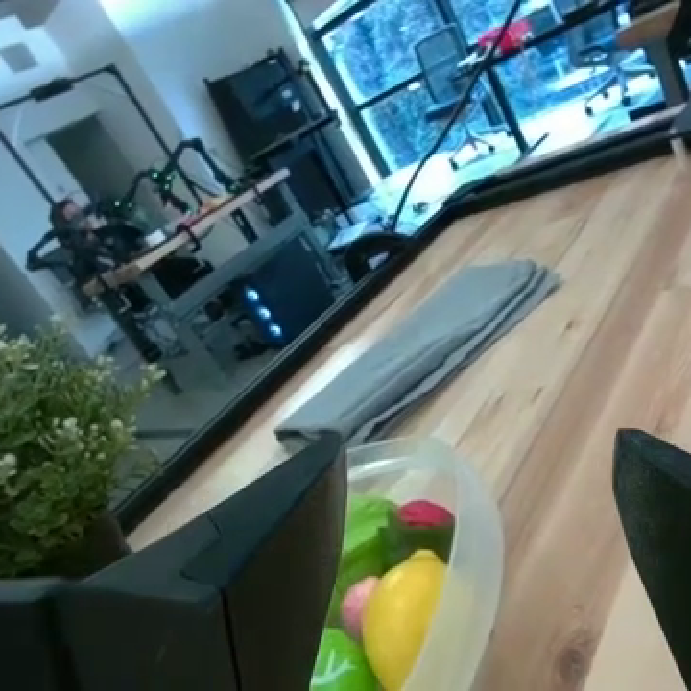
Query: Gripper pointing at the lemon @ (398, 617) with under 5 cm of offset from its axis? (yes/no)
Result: No
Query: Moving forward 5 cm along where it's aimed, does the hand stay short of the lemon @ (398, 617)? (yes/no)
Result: Yes
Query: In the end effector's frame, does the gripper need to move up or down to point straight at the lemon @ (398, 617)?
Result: Down
